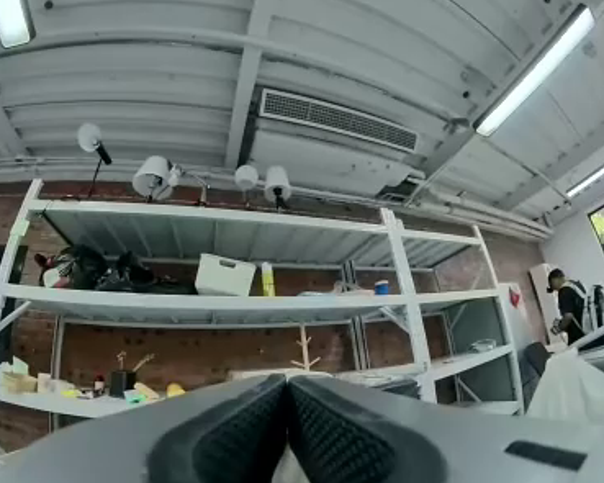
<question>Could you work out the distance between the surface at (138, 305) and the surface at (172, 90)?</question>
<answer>distance from the surface at (138, 305) to the surface at (172, 90) is roughly 1.47 m</answer>
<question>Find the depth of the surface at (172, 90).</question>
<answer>By my estimate, the surface at (172, 90) is 1.44 m from the camera.</answer>
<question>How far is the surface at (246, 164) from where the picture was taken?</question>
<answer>In this image, the depth of the surface at (246, 164) is roughly 2.00 m.</answer>
